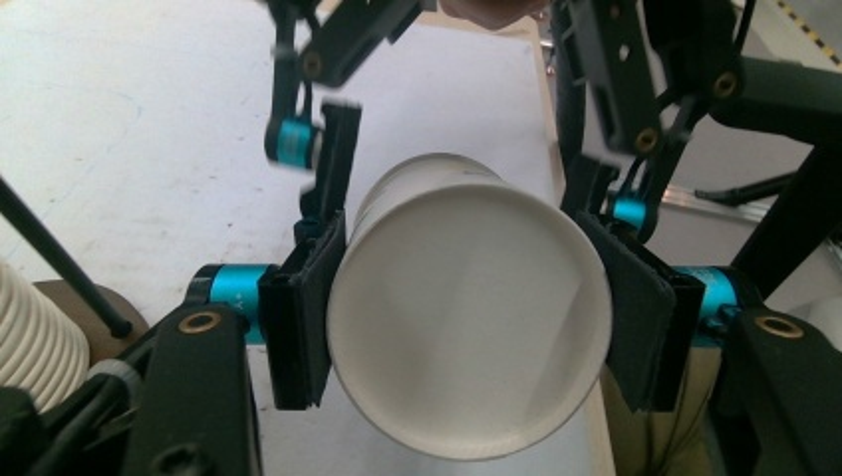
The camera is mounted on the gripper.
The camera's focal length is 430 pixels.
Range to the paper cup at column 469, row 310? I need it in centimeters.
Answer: 8
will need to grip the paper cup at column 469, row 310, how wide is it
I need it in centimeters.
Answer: 5
